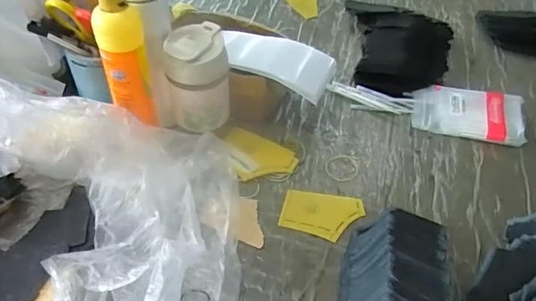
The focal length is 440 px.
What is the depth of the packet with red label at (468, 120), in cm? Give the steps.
Endpoints: (413, 104), (524, 122)
Actual size ≈ 17.9 cm
Size in pixels = √((524 − 413)² + (122 − 104)²) = 112 px
Depth = focal length × actual size / size in pixels = 440 × 17.9 / 112 = 70.3 cm
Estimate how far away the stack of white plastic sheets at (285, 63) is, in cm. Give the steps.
Endpoints: (221, 31), (332, 79)
Actual size ≈ 17.8 cm
Size in pixels = √((332 − 221)² + (79 − 31)²) = 121 px
Depth = focal length × actual size / size in pixels = 440 × 17.8 / 121 = 64.7 cm
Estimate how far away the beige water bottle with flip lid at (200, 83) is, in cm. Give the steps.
Endpoints: (189, 24), (211, 131)
Actual size ≈ 15.0 cm
Size in pixels = √((211 − 189)² + (131 − 24)²) = 109 px
Depth = focal length × actual size / size in pixels = 440 × 15.0 / 109 = 60.6 cm
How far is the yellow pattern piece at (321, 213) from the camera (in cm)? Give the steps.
Endpoints: (283, 202), (364, 215)
Actual size ≈ 10.8 cm
Size in pixels = √((364 − 283)² + (215 − 202)²) = 82 px
Depth = focal length × actual size / size in pixels = 440 × 10.8 / 82 = 58.0 cm
